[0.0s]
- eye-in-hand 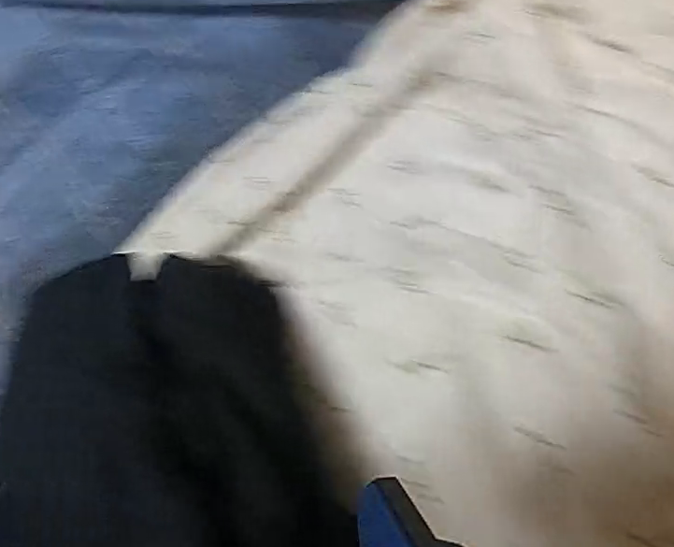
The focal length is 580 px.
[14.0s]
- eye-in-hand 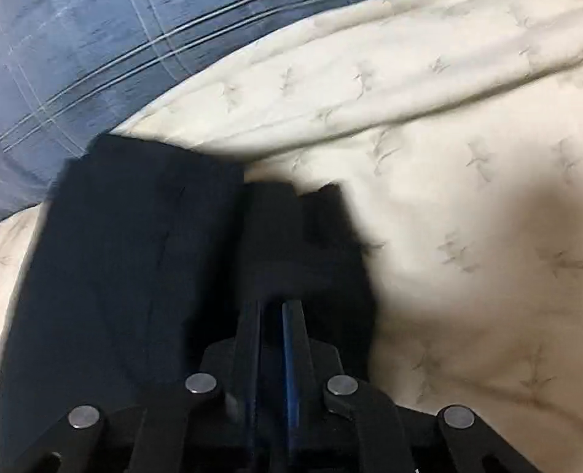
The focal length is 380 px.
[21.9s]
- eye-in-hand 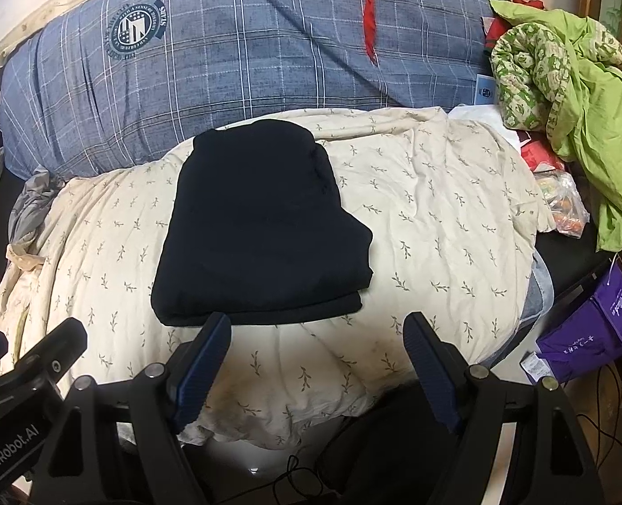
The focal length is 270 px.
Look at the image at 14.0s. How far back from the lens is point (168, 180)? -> Approximately 0.171 m.
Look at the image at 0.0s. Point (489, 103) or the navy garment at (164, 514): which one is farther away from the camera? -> Point (489, 103) is further.
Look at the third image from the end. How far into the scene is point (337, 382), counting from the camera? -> Roughly 0.287 m from the viewpoint.
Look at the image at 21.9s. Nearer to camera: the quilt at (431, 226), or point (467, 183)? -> The quilt at (431, 226) is closest.
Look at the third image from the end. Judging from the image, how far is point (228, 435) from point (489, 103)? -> Straight line: 0.239 m.
